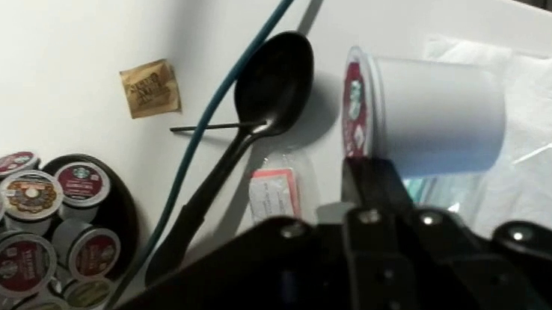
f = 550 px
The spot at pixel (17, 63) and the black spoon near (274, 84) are 33.8 centimetres apart.
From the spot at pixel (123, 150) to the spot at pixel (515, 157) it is 37.1 centimetres.
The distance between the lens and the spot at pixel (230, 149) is 48.8 centimetres.
